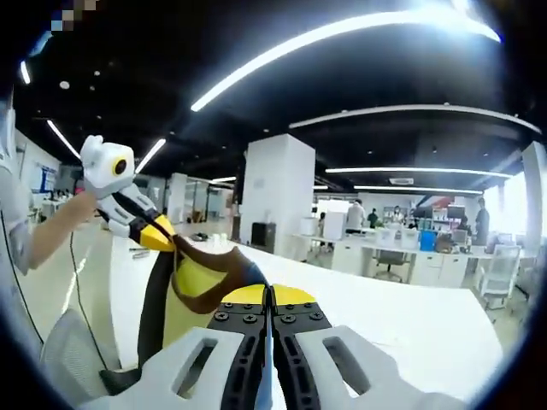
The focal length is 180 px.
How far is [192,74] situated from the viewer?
1840mm

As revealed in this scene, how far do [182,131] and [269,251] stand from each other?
3.114m

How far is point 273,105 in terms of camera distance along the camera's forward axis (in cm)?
255.5

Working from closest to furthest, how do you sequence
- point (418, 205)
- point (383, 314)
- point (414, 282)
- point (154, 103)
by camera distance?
point (383, 314) < point (414, 282) < point (154, 103) < point (418, 205)

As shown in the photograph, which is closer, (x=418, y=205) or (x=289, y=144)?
(x=289, y=144)

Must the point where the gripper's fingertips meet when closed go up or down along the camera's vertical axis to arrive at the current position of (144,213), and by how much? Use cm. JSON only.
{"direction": "up", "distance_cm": 4.5}

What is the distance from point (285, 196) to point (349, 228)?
1.925 meters

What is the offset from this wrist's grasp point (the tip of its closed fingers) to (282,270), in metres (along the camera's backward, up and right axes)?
(-0.934, -0.344, 0.066)

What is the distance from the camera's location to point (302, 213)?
3.484 m

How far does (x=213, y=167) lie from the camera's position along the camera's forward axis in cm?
528.5

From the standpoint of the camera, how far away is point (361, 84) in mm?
1746

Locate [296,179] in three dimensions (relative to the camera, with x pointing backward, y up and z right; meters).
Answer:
(-3.331, 0.479, 0.488)

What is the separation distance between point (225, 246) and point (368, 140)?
3.335 meters

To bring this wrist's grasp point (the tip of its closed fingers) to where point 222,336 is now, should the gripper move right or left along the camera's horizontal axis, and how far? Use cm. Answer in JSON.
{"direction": "left", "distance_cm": 3.0}

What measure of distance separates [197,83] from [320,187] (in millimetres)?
4402

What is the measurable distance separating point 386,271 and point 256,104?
360.7 cm

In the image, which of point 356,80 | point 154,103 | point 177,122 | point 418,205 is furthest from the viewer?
point 418,205

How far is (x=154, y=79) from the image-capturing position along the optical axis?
1.778 meters

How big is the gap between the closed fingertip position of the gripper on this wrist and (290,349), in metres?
0.077

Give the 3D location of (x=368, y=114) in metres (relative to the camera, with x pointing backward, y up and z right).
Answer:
(-2.297, 1.455, 1.571)

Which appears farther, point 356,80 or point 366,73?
point 356,80

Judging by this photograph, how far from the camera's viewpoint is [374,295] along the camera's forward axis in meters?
0.675

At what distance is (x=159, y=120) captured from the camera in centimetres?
291.9

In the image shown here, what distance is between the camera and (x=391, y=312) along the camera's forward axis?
0.503 metres

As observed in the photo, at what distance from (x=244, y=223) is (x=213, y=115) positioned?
85.67 inches

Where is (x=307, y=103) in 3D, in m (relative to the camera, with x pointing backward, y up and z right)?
(-2.413, 1.554, 0.570)
